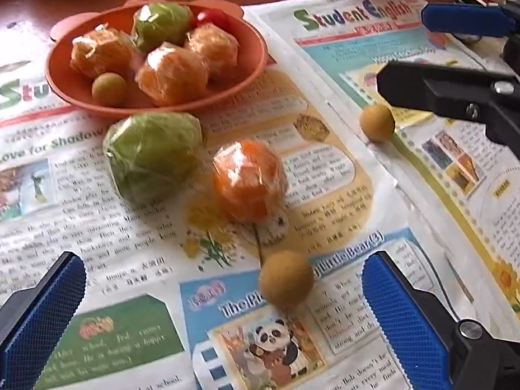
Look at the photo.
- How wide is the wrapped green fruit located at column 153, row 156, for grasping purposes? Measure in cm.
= 4.9
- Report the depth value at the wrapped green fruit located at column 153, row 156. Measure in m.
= 0.161
